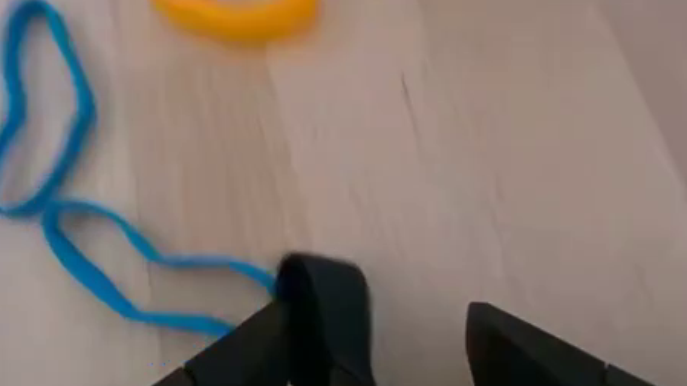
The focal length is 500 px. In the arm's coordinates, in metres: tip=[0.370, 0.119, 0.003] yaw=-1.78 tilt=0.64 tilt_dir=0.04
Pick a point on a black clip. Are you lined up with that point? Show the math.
Black clip: pixel (348, 369)
Where the gripper would land if lowered vertically: (392, 332)
Gap right in the image ≈ -0.009 m
Gap up in the image ≈ -0.010 m
Image right, in the arm's axes = (cos(yaw), sin(yaw)) = (cos(-1.78), sin(-1.78)) = (-0.208, -0.978)
Image up, in the arm's axes = (-sin(yaw), cos(yaw)) = (0.978, -0.208)
Move = gap right × image right + gap up × image up = -0.009 × (-0.208, -0.978) + (-0.010) × (0.978, -0.208) = (-0.008, 0.011) m
Goal = tip + move = (0.370, 0.119) + (-0.008, 0.011) = (0.362, 0.130) m
Length of the move = √((-0.008)² + 0.011²) = 0.014 m
Lined up (within 0.02 m)? 0.014 < 0.02, so yes
